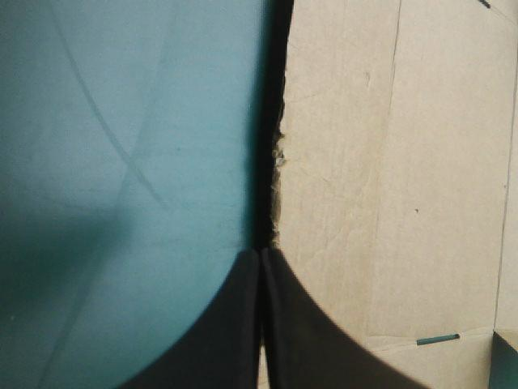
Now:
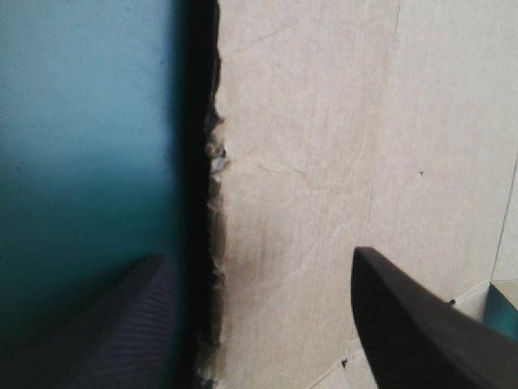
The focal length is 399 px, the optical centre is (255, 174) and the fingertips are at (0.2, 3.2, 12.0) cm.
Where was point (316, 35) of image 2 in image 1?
[336, 100]
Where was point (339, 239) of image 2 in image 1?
[354, 240]
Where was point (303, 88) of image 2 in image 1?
[329, 129]
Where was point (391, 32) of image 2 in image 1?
[386, 107]
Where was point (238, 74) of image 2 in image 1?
[292, 114]
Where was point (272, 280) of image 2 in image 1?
[308, 250]
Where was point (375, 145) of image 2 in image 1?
[378, 180]
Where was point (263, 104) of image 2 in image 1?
[305, 133]
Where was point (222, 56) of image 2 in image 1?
[285, 102]
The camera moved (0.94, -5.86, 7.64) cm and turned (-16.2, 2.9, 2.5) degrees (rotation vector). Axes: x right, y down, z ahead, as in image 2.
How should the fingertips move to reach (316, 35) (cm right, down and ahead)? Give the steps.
In image 1: (336, 100)
Lens distortion: small
Without the rotation = (336, 100) rotated by (16.2, -2.9, -2.5) degrees = (316, -29)
Shift in y = -29 − 35 = -64 px
Pixels from centre = -29 − 174 = -203 px
Depth = (focal length × move down − pixels from centre × move ahead) ÷ shift = (399 × (-5.86) − (-203) × 7.64) ÷ (-64) = (-2338.14 − (-1550.92)) ÷ (-64) = -787.22 ÷ (-64) = 12.3 cm
Right of the camera = (x − centre x) × depth ÷ focal length = (316 − 255) × 12.3 ÷ 399 = 1.9 cm
Down from the camera = (y − centre y) × depth ÷ focal length = (35 − 174) × 12.3 ÷ 399 = -4.3 cm
From the fingertips = (right, down, depth) − fingertips = (1.9, -4.3, 12.3) − (0.2, 3.2, 12.0) = (1.7, -7.5, 0.3) cm
Would closing now pinch that exact spot? no
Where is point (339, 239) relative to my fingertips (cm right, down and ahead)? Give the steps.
In image 1: (354, 240)
Lens distortion: small
Without the rotation = (354, 240) rotated by (16.2, -2.9, -2.5) degrees = (333, 122)
Shift in y = 122 − 239 = -117 px
Pixels from centre = 122 − 174 = -52 px
Depth = (focal length × move down − pixels from centre × move ahead) ÷ shift = (399 × (-5.86) − (-52) × 7.64) ÷ (-117) = (-2338.14 − (-397.28)) ÷ (-117) = -1940.86 ÷ (-117) = 16.6 cm
Right of the camera = (x − centre x) × depth ÷ focal length = (339 − 255) × 16.6 ÷ 399 = 3.5 cm
Down from the camera = (y − centre y) × depth ÷ focal length = (239 − 174) × 16.6 ÷ 399 = 2.7 cm
From the fingertips = (right, down, depth) − fingertips = (3.5, 2.7, 16.6) − (0.2, 3.2, 12.0) = (3.3, -0.5, 4.6) cm
Would closing now pinch that exact spot? no
